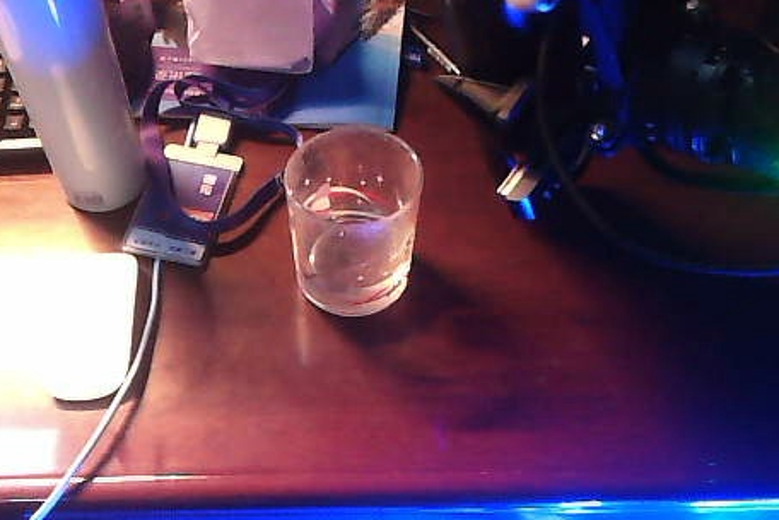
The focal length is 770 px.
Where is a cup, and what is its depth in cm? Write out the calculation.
Position in the image: (354, 178)
Edge pixels: (346, 125), (370, 314)
Size in pixels = sqrt((370 - 346)^2 + (314 - 125)^2) = 191 px
Real size: about 11.7 cm
Distance = focal length * real size / size in pixels = 770 * 11.7 / 191 = 47.2 cm
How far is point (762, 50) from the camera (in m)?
0.340
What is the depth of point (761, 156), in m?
0.357
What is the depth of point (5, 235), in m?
0.557
